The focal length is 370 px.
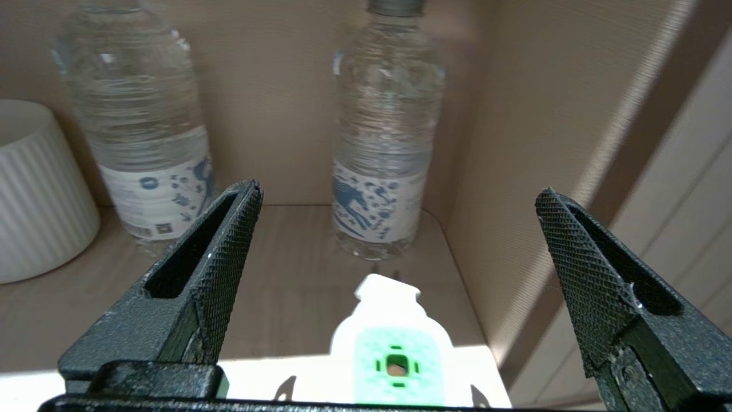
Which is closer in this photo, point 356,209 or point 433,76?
point 433,76

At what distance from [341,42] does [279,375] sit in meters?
0.217

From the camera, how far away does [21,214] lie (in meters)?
0.216

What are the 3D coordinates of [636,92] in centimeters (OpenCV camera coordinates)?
(10.7, -4.6, 14.5)

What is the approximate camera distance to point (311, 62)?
25.7 cm

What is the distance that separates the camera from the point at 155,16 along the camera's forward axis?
20.5cm

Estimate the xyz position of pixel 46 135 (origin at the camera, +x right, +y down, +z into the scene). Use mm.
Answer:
(-202, -45, 231)

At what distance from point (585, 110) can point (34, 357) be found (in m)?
0.330

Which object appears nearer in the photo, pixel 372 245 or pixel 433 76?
pixel 433 76

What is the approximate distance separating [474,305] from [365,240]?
9.1 centimetres

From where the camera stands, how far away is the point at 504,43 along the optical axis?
236 millimetres

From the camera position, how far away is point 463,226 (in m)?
0.289

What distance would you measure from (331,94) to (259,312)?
16.3 cm

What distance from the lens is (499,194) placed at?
0.776 feet

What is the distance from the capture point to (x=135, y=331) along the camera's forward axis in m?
0.063

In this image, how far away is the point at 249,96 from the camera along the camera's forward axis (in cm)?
26.7

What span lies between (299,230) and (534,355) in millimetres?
197

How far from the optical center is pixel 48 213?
23.1cm

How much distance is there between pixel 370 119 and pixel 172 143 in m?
0.117

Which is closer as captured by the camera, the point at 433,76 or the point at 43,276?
the point at 433,76

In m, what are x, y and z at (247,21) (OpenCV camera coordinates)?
(-0.078, -0.121, 0.239)
